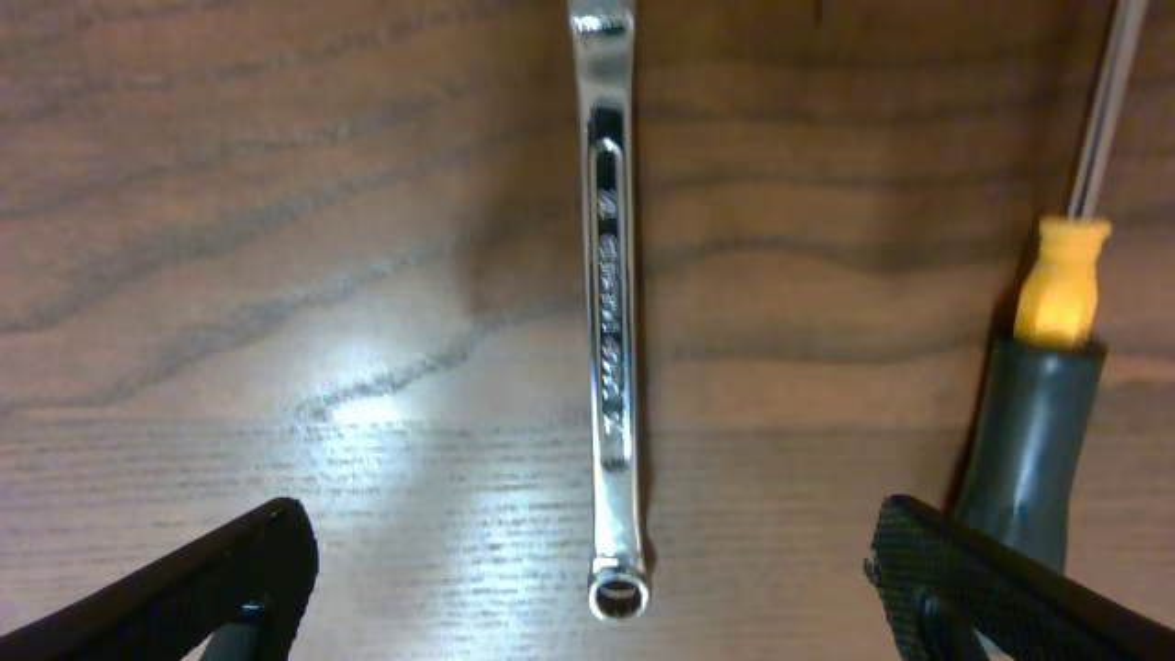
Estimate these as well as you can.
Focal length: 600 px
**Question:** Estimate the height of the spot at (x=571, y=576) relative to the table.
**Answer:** 0.0 centimetres.

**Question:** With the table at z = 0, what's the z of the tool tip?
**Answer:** 4.6 centimetres.

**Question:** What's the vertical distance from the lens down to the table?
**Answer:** 12.3 centimetres.

